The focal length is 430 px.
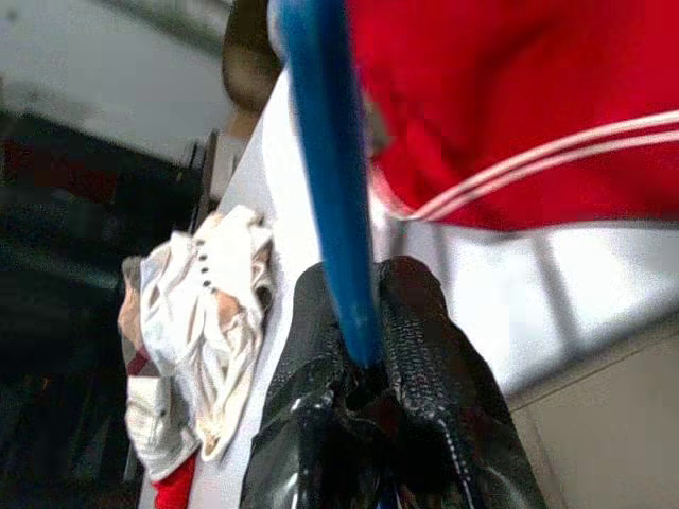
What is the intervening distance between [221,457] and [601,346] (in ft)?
1.412

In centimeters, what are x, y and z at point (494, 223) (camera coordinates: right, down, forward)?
(7.5, -1.2, 21.1)

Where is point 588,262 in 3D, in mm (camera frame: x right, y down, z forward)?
(100, 6, 173)

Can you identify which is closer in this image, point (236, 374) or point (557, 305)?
point (557, 305)

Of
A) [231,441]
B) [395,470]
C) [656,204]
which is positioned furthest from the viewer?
[231,441]

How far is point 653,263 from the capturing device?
0.152 metres

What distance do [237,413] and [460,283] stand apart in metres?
0.322

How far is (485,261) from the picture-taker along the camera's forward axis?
219mm

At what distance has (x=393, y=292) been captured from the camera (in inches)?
2.96

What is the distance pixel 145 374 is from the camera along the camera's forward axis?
0.535 metres

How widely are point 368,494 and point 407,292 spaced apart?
32 millimetres

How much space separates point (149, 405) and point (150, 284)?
19.0 centimetres

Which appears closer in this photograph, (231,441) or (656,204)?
(656,204)

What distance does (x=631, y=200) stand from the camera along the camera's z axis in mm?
159

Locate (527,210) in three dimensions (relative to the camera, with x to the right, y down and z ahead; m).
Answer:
(0.084, -0.017, 0.194)

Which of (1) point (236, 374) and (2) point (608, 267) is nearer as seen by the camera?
(2) point (608, 267)

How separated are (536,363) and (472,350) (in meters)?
0.133

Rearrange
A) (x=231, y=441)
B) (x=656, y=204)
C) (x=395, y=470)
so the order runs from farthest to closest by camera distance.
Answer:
(x=231, y=441) > (x=656, y=204) > (x=395, y=470)

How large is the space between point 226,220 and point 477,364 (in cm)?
58.8

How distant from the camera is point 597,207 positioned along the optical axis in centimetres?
17.0

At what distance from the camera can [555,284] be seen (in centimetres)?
18.3

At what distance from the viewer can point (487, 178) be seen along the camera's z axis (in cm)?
19.9

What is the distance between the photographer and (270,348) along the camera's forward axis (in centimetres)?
43.7
